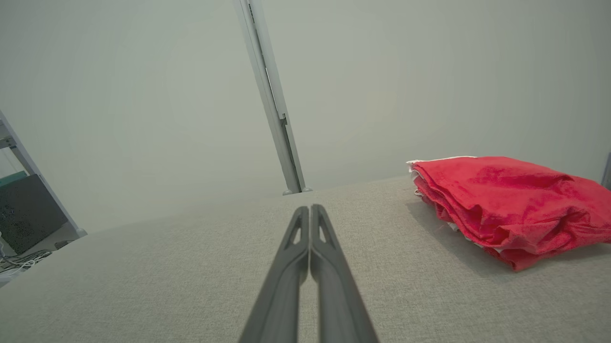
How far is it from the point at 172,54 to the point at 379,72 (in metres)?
0.622

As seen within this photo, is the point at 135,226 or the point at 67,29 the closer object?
the point at 135,226

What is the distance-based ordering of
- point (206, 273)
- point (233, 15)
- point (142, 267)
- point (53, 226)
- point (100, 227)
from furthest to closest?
point (53, 226)
point (100, 227)
point (233, 15)
point (142, 267)
point (206, 273)

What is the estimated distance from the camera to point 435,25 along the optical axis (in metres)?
0.605

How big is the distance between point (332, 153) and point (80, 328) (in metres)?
0.693

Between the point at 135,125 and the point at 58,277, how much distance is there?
578 mm

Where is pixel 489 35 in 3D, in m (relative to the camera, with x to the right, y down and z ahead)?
(0.487, -0.414, 0.598)

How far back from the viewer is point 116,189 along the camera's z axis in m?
0.914

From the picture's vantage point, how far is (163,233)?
0.459 m

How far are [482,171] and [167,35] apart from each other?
0.860 m

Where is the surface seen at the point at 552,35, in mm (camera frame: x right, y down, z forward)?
(655, -413, 576)

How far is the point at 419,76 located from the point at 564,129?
0.479 m

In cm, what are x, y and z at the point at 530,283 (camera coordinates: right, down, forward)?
(20.1, 8.3, 20.1)

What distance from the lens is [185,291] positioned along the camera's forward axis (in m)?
0.285

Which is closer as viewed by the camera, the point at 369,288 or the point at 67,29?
the point at 369,288

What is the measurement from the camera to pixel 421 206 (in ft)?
1.120

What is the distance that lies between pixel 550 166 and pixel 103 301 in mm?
1150

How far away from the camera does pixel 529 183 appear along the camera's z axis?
10.11 inches

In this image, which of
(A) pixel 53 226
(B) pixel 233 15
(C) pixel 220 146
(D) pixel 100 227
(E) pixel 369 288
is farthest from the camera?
(A) pixel 53 226

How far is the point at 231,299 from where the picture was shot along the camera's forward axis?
257 millimetres

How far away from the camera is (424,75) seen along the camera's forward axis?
65.6 centimetres

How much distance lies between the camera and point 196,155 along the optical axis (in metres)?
0.833

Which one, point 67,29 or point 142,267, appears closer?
point 142,267
